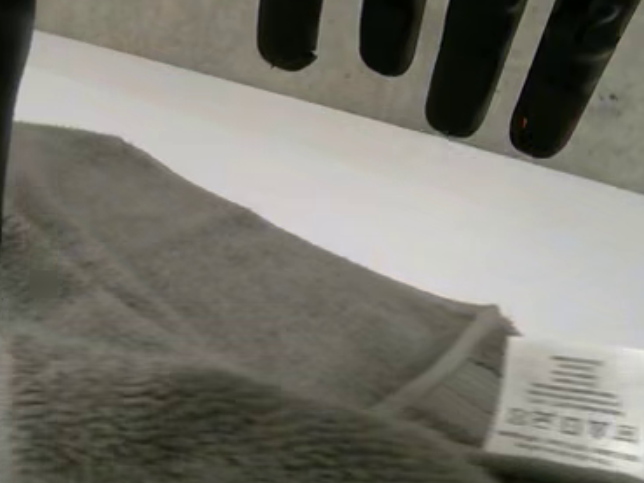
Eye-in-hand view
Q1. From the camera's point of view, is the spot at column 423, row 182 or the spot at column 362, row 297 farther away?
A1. the spot at column 423, row 182

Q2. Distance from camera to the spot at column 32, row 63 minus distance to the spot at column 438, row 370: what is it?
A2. 409 mm

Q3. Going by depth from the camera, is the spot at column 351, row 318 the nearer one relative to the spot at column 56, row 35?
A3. yes

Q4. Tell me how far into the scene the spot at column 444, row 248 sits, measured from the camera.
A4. 484 mm

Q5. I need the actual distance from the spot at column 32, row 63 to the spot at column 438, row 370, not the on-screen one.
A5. 625 mm

